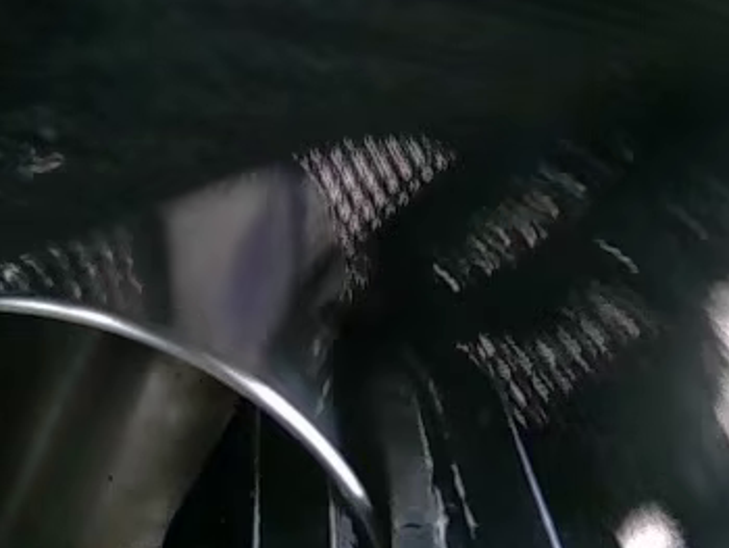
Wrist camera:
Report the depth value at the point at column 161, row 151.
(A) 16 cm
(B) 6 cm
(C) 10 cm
(B) 6 cm
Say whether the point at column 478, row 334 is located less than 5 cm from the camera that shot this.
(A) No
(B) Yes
(A) No
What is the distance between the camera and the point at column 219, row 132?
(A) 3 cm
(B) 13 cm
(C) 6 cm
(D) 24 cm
(C) 6 cm
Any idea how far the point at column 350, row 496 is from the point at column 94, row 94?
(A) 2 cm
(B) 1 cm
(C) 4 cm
(C) 4 cm
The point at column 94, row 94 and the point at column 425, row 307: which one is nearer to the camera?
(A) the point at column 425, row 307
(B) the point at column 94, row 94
(B) the point at column 94, row 94
